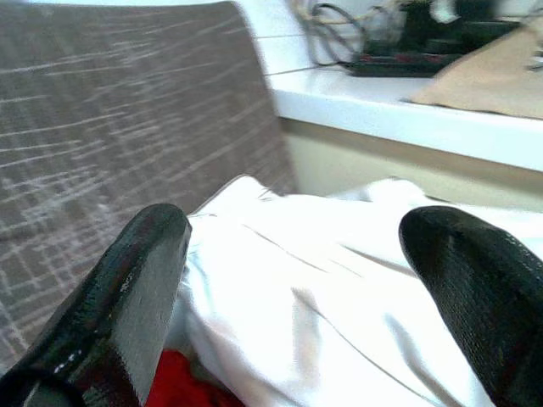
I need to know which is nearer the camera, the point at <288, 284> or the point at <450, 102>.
the point at <288, 284>
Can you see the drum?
no
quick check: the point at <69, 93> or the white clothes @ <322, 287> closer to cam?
the white clothes @ <322, 287>
